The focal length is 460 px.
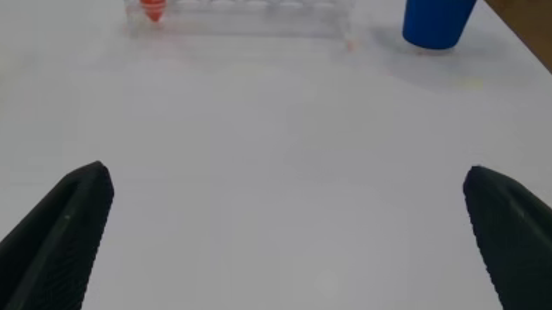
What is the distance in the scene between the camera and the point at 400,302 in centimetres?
26.2

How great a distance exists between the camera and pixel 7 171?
0.330 metres

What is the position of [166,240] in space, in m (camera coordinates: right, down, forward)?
(-0.070, 0.055, 0.287)

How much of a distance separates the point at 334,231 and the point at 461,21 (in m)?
0.295

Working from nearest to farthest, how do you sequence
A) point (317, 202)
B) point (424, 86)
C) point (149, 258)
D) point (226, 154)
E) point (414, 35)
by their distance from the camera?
point (149, 258) → point (317, 202) → point (226, 154) → point (424, 86) → point (414, 35)

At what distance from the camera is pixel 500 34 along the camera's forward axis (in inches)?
21.57

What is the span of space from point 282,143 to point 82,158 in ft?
0.513

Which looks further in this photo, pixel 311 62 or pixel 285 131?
pixel 311 62

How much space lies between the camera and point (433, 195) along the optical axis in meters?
0.334

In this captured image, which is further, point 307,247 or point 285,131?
point 285,131

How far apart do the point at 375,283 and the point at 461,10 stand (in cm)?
31.7

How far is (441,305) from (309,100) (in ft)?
0.726

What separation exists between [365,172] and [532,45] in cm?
227.7

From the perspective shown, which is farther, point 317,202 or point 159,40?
point 159,40

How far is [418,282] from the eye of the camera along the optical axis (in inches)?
10.75

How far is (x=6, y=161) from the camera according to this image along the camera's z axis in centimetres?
33.8

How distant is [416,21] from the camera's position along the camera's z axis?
1.611ft

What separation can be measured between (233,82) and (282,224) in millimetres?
186

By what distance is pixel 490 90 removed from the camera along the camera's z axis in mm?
451

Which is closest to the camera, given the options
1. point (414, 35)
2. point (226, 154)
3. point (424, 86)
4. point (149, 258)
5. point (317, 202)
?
point (149, 258)

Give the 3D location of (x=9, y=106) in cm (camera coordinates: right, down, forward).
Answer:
(-23.5, -4.3, 39.5)

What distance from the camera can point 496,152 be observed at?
0.377 meters

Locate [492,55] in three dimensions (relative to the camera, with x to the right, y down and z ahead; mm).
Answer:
(230, -104, 508)
